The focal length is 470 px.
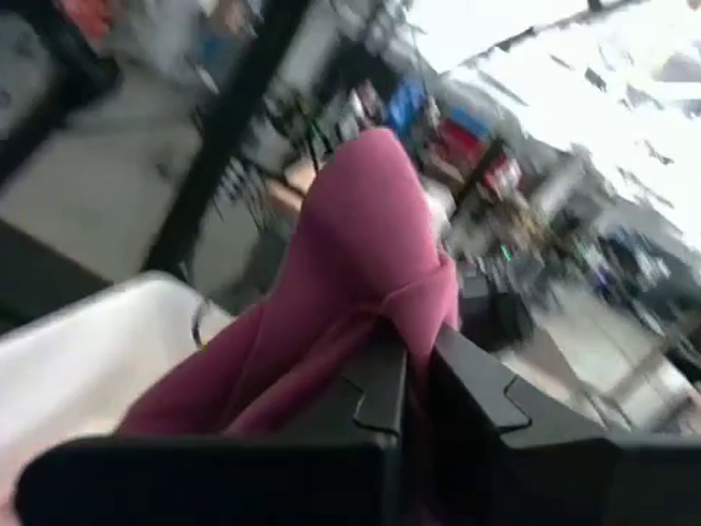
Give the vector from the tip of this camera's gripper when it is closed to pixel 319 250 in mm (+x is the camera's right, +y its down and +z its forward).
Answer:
(-19, -22, 1)

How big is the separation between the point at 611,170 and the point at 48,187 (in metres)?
4.037

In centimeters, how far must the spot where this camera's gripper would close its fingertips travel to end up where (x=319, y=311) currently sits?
2.1

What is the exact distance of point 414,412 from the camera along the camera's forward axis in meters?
0.092

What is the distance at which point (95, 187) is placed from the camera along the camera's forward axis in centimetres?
268.5

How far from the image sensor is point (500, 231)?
4.284 metres

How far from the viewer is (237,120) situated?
1.678 ft

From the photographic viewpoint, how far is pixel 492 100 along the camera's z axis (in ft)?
12.663

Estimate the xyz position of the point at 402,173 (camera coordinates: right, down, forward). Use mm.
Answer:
(12, -21, 110)

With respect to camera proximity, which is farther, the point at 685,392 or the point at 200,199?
the point at 685,392

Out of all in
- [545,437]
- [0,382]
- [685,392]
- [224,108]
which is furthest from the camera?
[685,392]

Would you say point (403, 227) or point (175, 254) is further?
point (175, 254)

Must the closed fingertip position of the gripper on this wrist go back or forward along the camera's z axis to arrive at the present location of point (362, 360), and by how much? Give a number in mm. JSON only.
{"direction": "back", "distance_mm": 28}

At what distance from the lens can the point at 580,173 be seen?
4.077 meters

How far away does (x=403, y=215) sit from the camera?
105 millimetres

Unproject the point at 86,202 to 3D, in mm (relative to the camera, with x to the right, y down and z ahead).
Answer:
(-1399, -322, 2526)

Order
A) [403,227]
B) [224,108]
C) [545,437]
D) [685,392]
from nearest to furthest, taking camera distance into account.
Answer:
[545,437] < [403,227] < [224,108] < [685,392]

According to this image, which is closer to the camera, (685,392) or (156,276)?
(156,276)

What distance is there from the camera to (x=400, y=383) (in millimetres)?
70

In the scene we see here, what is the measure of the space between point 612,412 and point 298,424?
4536mm

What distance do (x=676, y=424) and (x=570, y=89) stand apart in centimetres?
268.5

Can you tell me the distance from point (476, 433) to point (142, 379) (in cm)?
61.5

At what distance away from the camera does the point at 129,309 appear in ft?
1.781

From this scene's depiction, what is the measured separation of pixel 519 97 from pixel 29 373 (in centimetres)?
408.5

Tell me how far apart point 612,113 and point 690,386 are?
86.60 inches

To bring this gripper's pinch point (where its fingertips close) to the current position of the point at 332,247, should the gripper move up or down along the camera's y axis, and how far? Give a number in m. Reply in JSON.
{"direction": "up", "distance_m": 0.022}

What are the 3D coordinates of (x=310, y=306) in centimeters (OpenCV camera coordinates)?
(-0.9, 1.0, 11.0)
